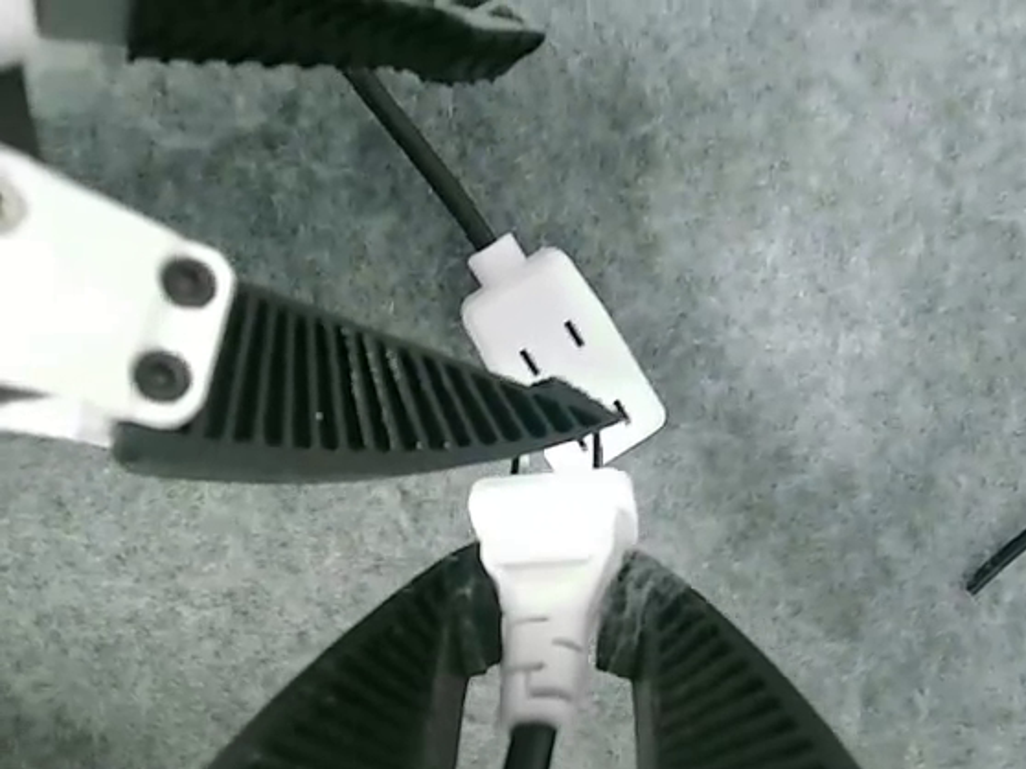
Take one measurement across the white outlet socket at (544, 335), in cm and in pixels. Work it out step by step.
Physical size ≈ 5.7 cm
Edge pixels: (487, 249), (623, 453)
Apparent size = √((623 − 487)² + (453 − 249)²) = 245 px
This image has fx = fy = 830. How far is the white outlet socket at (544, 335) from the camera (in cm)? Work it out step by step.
Distance = focal length × physical size ÷ apparent size = 830 × 5.7 ÷ 245 = 19.3 cm
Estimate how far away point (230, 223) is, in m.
0.19
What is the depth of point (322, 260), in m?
0.20
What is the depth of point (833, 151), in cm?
20.7
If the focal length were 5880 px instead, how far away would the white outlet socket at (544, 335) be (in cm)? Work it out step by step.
Distance = focal length × physical size ÷ apparent size = 5880 × 5.7 ÷ 245 = 136.8 cm
